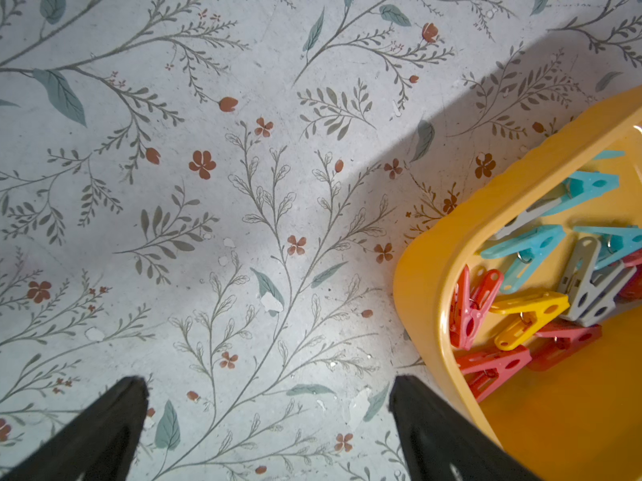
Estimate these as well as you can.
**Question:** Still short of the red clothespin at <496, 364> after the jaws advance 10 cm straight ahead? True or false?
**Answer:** False

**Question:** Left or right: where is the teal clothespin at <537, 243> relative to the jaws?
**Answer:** Right

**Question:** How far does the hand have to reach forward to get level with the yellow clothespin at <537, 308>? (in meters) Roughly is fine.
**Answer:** 0.08 m

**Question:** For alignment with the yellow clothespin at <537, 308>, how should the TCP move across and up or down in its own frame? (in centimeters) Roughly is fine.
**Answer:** Right 17 cm, down 3 cm

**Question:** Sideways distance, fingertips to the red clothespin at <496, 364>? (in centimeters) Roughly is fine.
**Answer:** Right 15 cm

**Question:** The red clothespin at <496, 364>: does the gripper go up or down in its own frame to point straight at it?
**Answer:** Down

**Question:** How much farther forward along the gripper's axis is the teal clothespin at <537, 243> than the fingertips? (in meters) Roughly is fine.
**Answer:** 0.10 m

